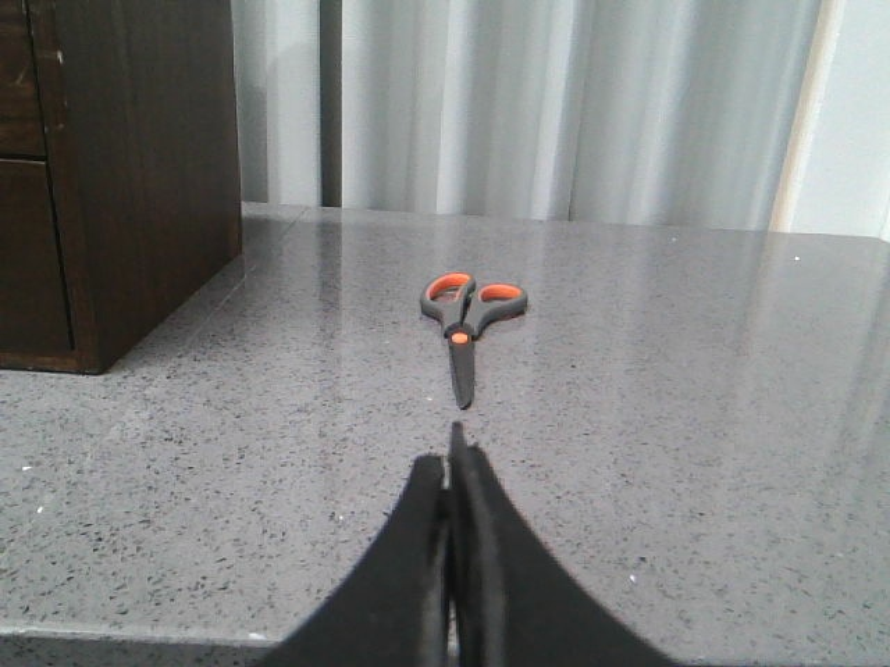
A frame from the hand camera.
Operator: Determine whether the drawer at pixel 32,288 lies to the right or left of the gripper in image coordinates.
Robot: left
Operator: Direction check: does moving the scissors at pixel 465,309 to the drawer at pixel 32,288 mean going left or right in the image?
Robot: left
